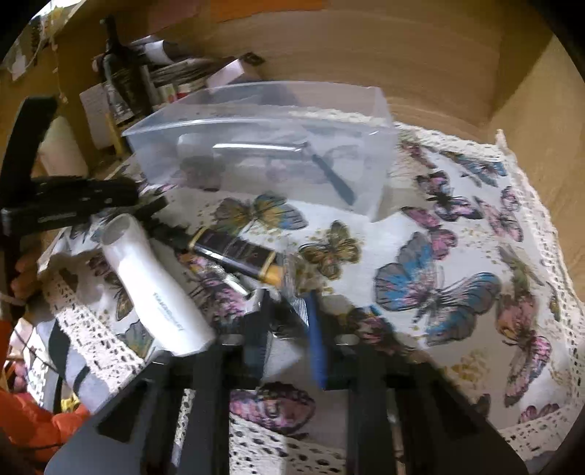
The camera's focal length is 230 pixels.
Query: How far is the surface at (297, 49) from the surface at (158, 113)? Reply in plain English.
Result: Estimated: 25.7 centimeters.
Query: What's the depth of the surface at (472, 221) in this frame? Reply in plain English.
Result: The camera is 16.0 centimeters from the surface at (472, 221).
Query: Along the viewing direction, how far away is the surface at (297, 49)? Reply in plain English.
Result: Its depth is about 28.3 centimeters.
Query: What's the camera depth reading for the surface at (255, 308)? Reply in plain English.
Result: Depth: 9.8 centimeters.
Query: i need the depth for the surface at (158, 113)
Reply in plain English.
Result: Depth: 20.8 centimeters.
